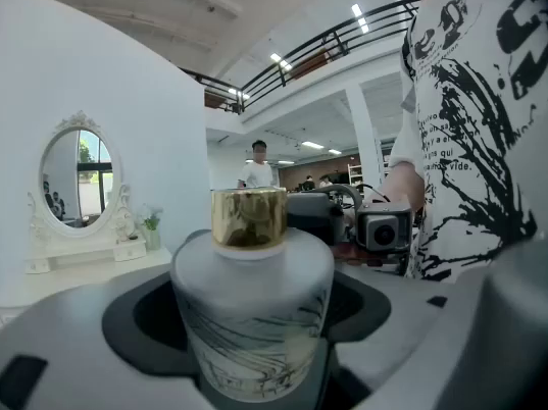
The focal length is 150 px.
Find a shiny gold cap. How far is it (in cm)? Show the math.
Position in the image: (248, 218)
Edges: (249, 189), (249, 249)
Apparent size = 249 − 189 = 60 px
Physical size ≈ 3.2 cm
Distance = focal length × physical size / apparent size = 150 × 3.2 / 60 = 8.0 cm
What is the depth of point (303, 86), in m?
2.29
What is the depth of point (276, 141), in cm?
420.7
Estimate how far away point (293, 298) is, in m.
0.06
